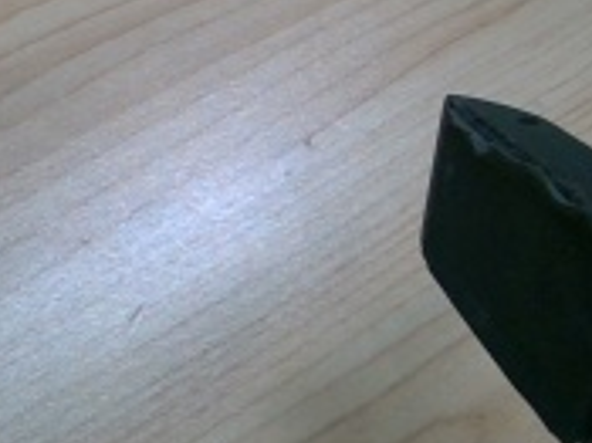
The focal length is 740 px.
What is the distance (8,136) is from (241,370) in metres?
0.06

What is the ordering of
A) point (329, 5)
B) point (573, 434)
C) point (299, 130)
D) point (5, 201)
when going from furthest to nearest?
point (329, 5)
point (299, 130)
point (5, 201)
point (573, 434)

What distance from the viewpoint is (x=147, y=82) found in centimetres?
13.9

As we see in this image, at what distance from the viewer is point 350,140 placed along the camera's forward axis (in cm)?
14.8

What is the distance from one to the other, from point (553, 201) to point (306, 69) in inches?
3.08

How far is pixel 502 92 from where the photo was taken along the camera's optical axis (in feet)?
0.56

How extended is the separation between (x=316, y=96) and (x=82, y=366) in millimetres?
73

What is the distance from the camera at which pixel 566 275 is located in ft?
0.28

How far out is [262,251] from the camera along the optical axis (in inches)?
5.11

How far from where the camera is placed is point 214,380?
0.12 metres

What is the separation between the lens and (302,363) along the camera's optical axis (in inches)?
4.82

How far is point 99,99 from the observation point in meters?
0.13

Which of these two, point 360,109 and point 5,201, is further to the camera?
point 360,109

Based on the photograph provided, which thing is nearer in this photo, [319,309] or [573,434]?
[573,434]

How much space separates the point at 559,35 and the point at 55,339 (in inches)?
5.44

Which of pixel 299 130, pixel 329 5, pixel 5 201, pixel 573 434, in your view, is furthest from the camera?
pixel 329 5

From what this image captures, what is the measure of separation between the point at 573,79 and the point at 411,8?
0.04 metres

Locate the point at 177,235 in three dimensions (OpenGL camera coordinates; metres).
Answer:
(-0.020, -0.002, -0.125)

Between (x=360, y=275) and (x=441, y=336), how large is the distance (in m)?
0.02

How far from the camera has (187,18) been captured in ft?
0.49

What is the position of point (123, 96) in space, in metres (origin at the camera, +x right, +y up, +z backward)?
(-0.032, 0.024, -0.135)

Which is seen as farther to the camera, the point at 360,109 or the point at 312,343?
the point at 360,109

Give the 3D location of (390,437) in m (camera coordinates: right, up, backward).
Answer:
(0.014, -0.033, -0.122)
